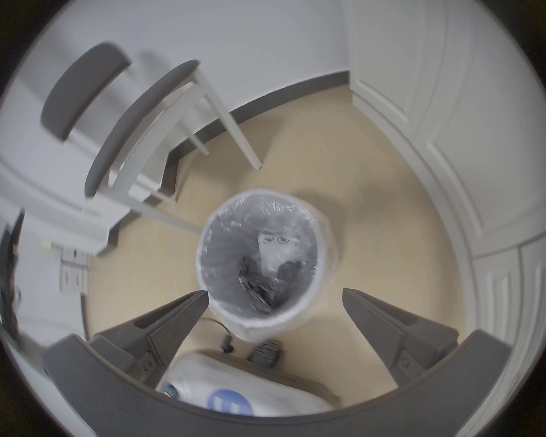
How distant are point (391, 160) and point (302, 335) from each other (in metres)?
0.66

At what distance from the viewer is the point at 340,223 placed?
1.407 feet

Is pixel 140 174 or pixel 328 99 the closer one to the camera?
pixel 140 174

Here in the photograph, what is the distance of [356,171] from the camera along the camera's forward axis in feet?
1.51

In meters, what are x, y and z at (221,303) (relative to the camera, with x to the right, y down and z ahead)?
(-0.088, 0.145, 0.224)

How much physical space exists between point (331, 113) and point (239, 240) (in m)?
0.70

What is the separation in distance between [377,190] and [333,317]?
0.41 meters

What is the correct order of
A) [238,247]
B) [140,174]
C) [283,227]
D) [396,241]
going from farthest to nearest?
[140,174] → [396,241] → [238,247] → [283,227]

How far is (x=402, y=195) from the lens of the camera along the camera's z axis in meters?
0.39

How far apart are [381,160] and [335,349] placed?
63.6cm

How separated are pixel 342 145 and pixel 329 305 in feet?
1.85

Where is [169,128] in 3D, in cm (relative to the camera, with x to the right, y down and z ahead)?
(-22.8, -20.0, 24.9)

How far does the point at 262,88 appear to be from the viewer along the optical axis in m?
0.60

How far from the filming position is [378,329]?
5.1 cm

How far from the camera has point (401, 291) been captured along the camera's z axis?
31.0 centimetres

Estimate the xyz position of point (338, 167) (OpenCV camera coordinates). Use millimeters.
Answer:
(234, -187, 487)

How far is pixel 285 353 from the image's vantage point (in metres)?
0.35

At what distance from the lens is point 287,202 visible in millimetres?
233

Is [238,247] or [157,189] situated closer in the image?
[238,247]

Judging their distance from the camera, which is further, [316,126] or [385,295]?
[316,126]

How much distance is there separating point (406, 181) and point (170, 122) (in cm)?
70.7

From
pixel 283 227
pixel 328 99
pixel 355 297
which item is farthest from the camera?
pixel 328 99

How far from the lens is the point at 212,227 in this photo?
0.898 feet
